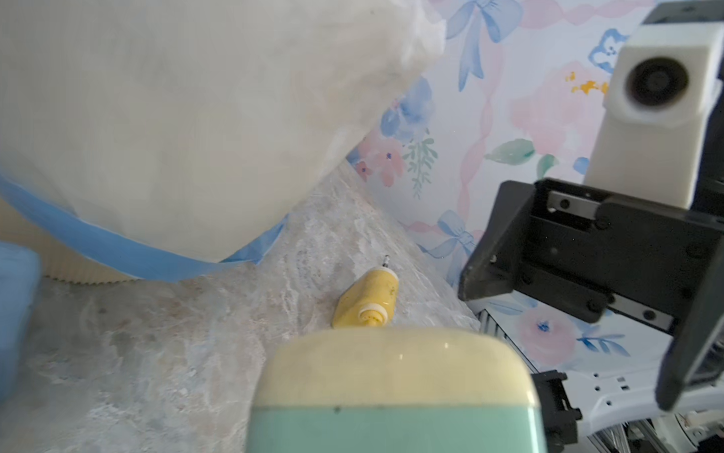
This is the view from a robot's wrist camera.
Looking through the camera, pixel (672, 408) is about 4.1 inches away.
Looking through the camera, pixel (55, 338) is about 10.4 inches away.
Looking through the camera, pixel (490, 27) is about 23.0 inches away.
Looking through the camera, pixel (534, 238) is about 8.1 inches away.
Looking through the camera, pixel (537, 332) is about 27.5 inches away.
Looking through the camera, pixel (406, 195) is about 29.2 inches away.
